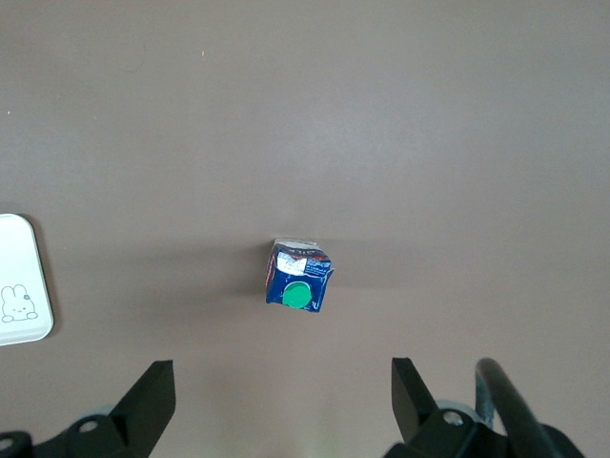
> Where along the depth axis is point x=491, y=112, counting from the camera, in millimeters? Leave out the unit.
618
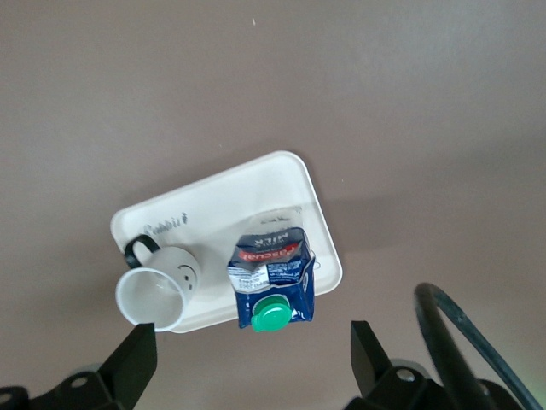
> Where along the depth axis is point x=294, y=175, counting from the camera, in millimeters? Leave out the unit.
448
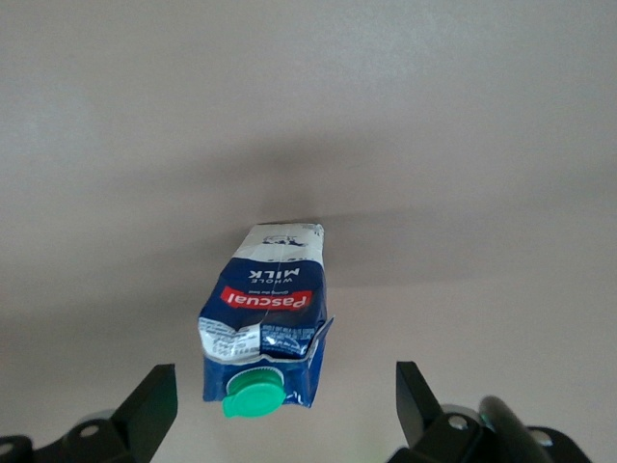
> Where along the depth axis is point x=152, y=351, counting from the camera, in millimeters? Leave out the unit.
455
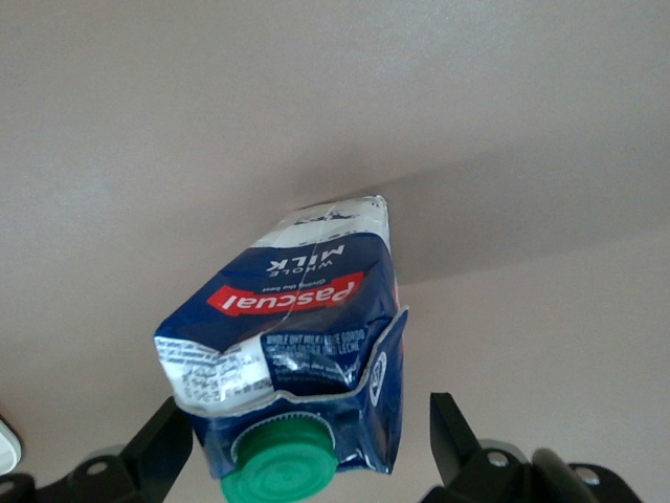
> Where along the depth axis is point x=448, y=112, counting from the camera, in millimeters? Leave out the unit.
270
